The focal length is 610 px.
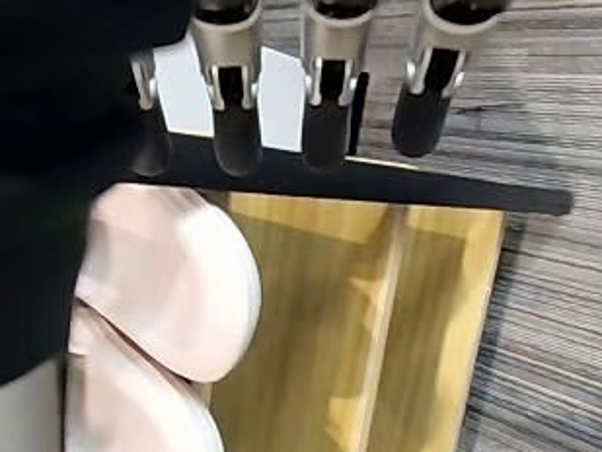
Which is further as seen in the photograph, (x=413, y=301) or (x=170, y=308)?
(x=413, y=301)

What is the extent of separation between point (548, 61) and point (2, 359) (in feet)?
2.225

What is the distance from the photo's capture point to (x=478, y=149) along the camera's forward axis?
2.270 feet

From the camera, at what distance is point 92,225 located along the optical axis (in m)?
0.338

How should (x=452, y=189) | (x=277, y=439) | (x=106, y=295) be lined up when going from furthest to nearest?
(x=277, y=439), (x=452, y=189), (x=106, y=295)

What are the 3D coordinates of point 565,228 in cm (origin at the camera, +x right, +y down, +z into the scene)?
(25.6, 0.6, 63.3)

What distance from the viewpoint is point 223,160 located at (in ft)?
0.591

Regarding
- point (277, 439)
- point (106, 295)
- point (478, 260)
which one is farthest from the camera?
point (478, 260)

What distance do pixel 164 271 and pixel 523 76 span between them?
1.648ft

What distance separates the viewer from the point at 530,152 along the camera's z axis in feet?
2.156

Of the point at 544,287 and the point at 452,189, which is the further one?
the point at 544,287

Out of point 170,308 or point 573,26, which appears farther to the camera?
point 573,26

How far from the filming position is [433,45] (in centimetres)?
13.8

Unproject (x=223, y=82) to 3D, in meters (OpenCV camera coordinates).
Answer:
(-0.019, -0.035, 0.151)

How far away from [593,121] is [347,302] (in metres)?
0.325

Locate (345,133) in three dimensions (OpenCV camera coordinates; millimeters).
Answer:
(13, -26, 183)

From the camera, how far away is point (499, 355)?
0.665m

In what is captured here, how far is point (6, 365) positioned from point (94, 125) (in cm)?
2.3

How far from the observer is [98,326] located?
13.15 inches

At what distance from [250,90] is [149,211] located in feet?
0.524

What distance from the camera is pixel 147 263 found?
300 mm

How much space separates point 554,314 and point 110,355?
477mm

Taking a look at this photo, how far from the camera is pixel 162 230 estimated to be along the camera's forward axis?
0.291 m
